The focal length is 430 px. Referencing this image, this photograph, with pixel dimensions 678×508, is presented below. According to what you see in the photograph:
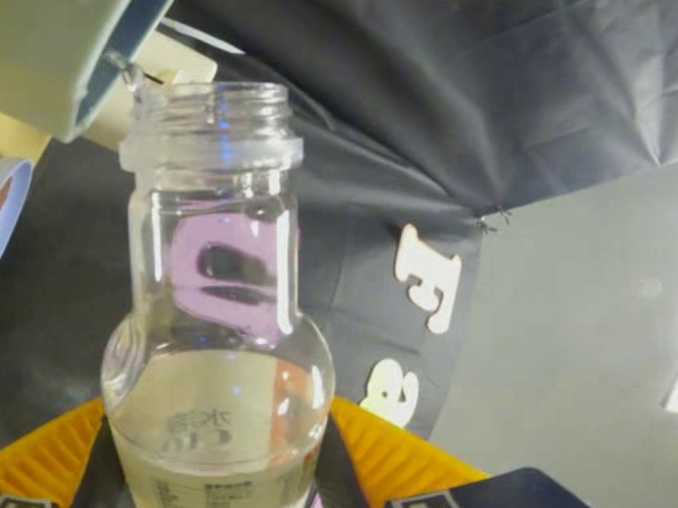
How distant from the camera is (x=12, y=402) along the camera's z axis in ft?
1.65

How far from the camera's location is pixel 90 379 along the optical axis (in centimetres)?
59.9

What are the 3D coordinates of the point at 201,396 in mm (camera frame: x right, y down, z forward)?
(-29, 37, 90)

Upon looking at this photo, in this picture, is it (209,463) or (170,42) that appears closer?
(209,463)

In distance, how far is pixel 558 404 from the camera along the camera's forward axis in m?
1.33

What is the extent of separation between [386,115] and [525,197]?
659 mm

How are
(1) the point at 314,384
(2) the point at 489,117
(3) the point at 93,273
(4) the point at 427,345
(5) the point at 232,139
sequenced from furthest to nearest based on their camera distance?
(4) the point at 427,345 > (2) the point at 489,117 > (3) the point at 93,273 > (1) the point at 314,384 > (5) the point at 232,139

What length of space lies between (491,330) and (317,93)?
1.12 m

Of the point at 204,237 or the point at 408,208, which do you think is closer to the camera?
the point at 204,237

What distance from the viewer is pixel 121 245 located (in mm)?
674

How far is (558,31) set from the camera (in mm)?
736

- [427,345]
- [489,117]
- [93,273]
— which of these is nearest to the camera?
[93,273]

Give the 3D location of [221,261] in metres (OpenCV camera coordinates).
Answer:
(-0.024, 0.002, 0.089)

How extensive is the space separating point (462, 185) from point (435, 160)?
0.18m

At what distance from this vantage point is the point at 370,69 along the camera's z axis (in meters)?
0.90

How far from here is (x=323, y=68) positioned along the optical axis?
90.2 cm

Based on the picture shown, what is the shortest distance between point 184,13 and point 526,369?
1614 millimetres

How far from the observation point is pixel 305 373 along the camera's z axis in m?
0.10

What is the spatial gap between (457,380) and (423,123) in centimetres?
101.3

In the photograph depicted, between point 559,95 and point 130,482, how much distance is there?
45.68 inches

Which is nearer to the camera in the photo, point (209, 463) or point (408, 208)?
point (209, 463)

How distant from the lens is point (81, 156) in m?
0.65

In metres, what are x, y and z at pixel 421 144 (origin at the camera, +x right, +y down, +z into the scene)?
(0.243, -0.339, 1.169)
